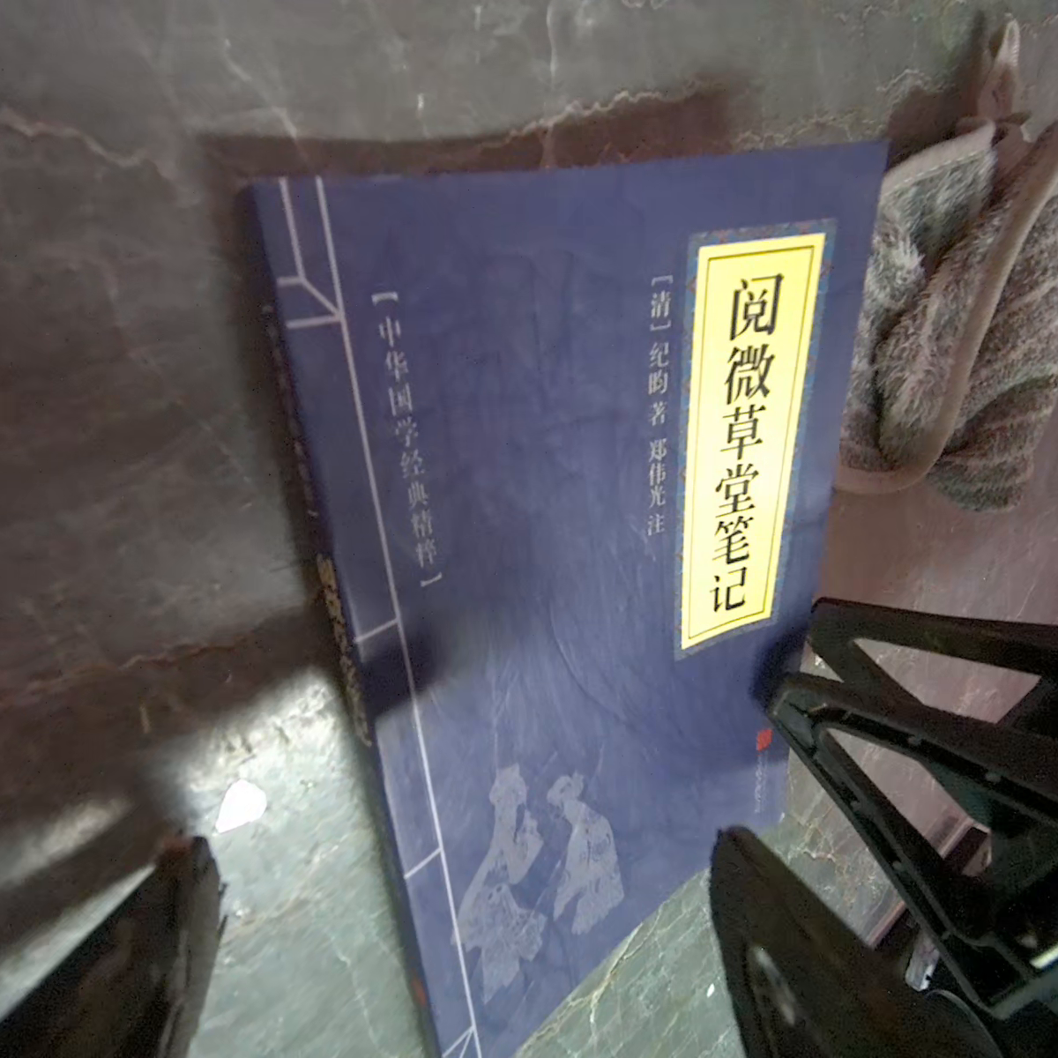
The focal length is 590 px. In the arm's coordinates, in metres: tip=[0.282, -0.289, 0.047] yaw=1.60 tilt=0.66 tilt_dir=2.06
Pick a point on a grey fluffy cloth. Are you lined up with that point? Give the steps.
Grey fluffy cloth: pixel (957, 368)
Where the gripper would land if lowered straight down: (396, 786)
Offset right in the picture ~ 0.209 m
Offset up in the picture ~ 0.078 m
Picture right, in the arm's axes = (cos(yaw), sin(yaw)) = (cos(1.60), sin(1.60)) = (-0.029, 1.000)
Picture up, in the arm's axes = (-sin(yaw), cos(yaw)) = (-1.000, -0.029)
Move = offset right * picture right + offset up * picture up = 0.209 * (-0.029, 1.000) + 0.078 * (-1.000, -0.029) = (-0.084, 0.207) m
Goal = tip + move = (0.282, -0.289) + (-0.084, 0.207) = (0.198, -0.082) m
Length of the move = sqrt((-0.084)**2 + 0.207**2) = 0.223 m
Lined up (within 0.02 m)? 0.223 >= 0.02, so no
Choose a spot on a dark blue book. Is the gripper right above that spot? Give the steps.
Dark blue book: pixel (563, 350)
Where the gripper would land if lowered straight down: (396, 786)
Offset right in the picture ~ 0.037 m
Offset up in the picture ~ 0.078 m
Picture right, in the arm's axes = (cos(yaw), sin(yaw)) = (cos(1.60), sin(1.60)) = (-0.029, 1.000)
Picture up, in the arm's axes = (-sin(yaw), cos(yaw)) = (-1.000, -0.029)
Move = offset right * picture right + offset up * picture up = 0.037 * (-0.029, 1.000) + 0.078 * (-1.000, -0.029) = (-0.079, 0.035) m
Goal = tip + move = (0.282, -0.289) + (-0.079, 0.035) = (0.203, -0.254) m
Length of the move = sqrt((-0.079)**2 + 0.035**2) = 0.086 m
Lined up (within 0.02 m)? 0.086 >= 0.02, so no
